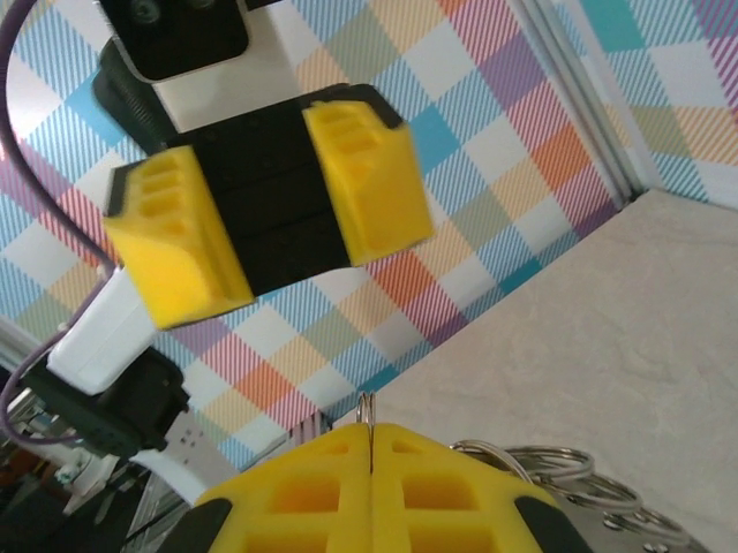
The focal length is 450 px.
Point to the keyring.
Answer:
[366,408]

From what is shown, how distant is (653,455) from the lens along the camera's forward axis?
1.506 feet

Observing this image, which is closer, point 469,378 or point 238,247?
point 238,247

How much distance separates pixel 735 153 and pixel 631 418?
13.97 inches

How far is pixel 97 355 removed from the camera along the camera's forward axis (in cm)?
37.3

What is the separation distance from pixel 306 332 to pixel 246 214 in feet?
2.272

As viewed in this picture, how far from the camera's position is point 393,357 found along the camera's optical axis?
0.902m

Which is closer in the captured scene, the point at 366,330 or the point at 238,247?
the point at 238,247

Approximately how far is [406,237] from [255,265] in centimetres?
8.3

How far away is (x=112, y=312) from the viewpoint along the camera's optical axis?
342 millimetres

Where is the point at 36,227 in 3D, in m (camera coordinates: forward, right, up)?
(0.723, -0.527, 0.081)

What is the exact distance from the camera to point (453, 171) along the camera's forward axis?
2.546 ft

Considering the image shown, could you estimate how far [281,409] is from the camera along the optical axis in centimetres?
91.1

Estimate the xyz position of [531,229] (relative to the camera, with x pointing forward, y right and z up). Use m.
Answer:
(0.840, 0.311, 0.090)

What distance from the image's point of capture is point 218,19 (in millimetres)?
152

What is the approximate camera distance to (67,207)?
0.718 metres

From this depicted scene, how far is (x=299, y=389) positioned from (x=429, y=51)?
2.136 feet

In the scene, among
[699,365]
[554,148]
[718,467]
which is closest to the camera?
[718,467]
